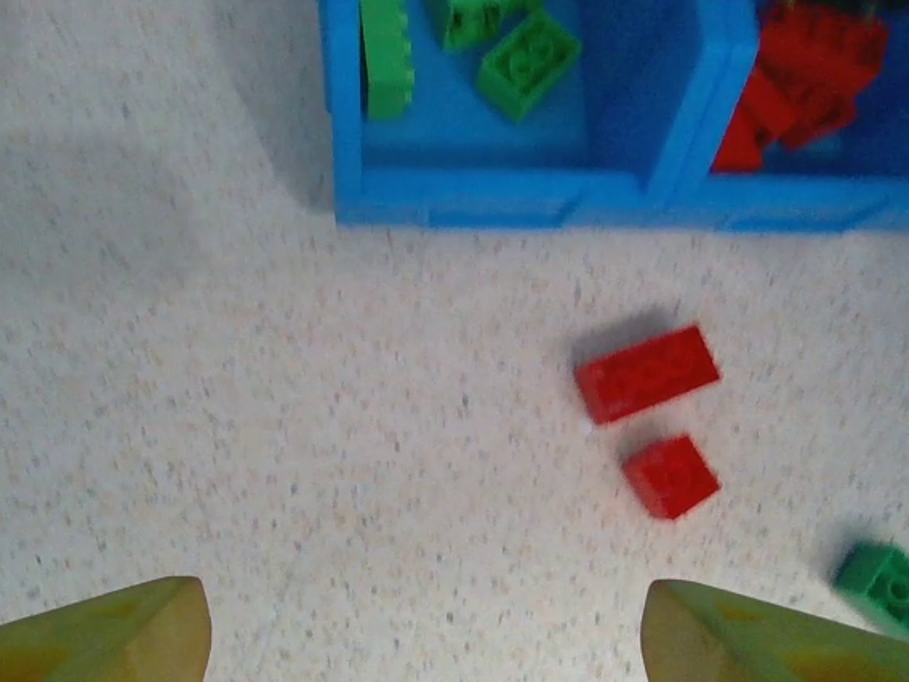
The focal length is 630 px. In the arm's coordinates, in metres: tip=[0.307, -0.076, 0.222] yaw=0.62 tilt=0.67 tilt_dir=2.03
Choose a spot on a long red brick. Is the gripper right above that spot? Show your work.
Long red brick: at (647, 372)
Where the gripper would land: (368, 535)
Offset right in the picture ≈ 0.134 m
Offset up in the picture ≈ 0.079 m
Picture right, in the arm's axes = (cos(yaw), sin(yaw)) = (cos(0.62), sin(0.62)) = (0.814, 0.581)
Picture up, in the arm's axes = (-sin(yaw), cos(yaw)) = (-0.581, 0.814)
Move = offset right * picture right + offset up * picture up = 0.134 * (0.814, 0.581) + 0.079 * (-0.581, 0.814) = (0.063, 0.142) m
Target = tip + move = (0.307, -0.076) + (0.063, 0.142) = (0.370, 0.066) m
Distance to move = sqrt(0.063^2 + 0.142^2) = 0.155 m
Lined up (within 0.02 m)? 0.155 >= 0.02, so no
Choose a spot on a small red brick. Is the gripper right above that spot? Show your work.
Small red brick: at (671, 476)
Where the gripper would land: (368, 535)
Offset right in the picture ≈ 0.144 m
Offset up in the picture ≈ 0.029 m
Picture right, in the arm's axes = (cos(yaw), sin(yaw)) = (cos(0.62), sin(0.62)) = (0.814, 0.581)
Picture up, in the arm's axes = (-sin(yaw), cos(yaw)) = (-0.581, 0.814)
Move = offset right * picture right + offset up * picture up = 0.144 * (0.814, 0.581) + 0.029 * (-0.581, 0.814) = (0.100, 0.107) m
Target = tip + move = (0.307, -0.076) + (0.100, 0.107) = (0.407, 0.031) m
Distance to move = sqrt(0.100^2 + 0.107^2) = 0.146 m
Lined up (within 0.02 m)? 0.146 >= 0.02, so no
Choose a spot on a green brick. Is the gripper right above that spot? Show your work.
Green brick: at (887, 585)
Where the gripper would land: (368, 535)
Offset right in the picture ≈ 0.250 m
Offset up in the picture ≈ -0.023 m
Picture right, in the arm's axes = (cos(yaw), sin(yaw)) = (cos(0.62), sin(0.62)) = (0.814, 0.581)
Picture up, in the arm's axes = (-sin(yaw), cos(yaw)) = (-0.581, 0.814)
Move = offset right * picture right + offset up * picture up = 0.250 * (0.814, 0.581) + (-0.023) * (-0.581, 0.814) = (0.217, 0.127) m
Target = tip + move = (0.307, -0.076) + (0.217, 0.127) = (0.524, 0.051) m
Distance to move = sqrt(0.217^2 + 0.127^2) = 0.251 m
Lined up (within 0.02 m)? 0.251 >= 0.02, so no
